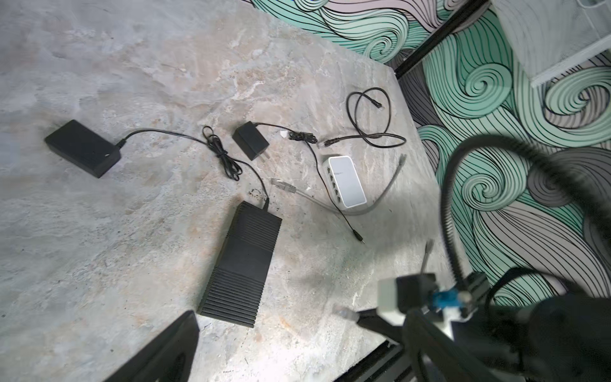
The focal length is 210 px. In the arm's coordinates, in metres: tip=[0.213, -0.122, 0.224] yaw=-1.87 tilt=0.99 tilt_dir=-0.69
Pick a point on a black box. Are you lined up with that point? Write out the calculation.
Black box: at (73, 141)
Where the gripper would land if lowered straight down: (215, 307)
Offset right in the picture ≈ -0.169 m
Offset up in the picture ≈ 0.156 m
Picture right, in the arm's axes = (cos(yaw), sin(yaw)) = (cos(-1.87), sin(-1.87)) = (-0.295, -0.956)
Picture up, in the arm's axes = (-sin(yaw), cos(yaw)) = (0.956, -0.295)
Move = offset right × picture right + offset up × picture up = -0.169 × (-0.295, -0.956) + 0.156 × (0.956, -0.295) = (0.199, 0.116) m
Target = tip + move = (0.213, -0.122) + (0.199, 0.116) = (0.412, -0.006) m
Distance to move = √(0.199² + 0.116²) = 0.230 m
Lined up (within 0.02 m)? 0.230 ≥ 0.02, so no
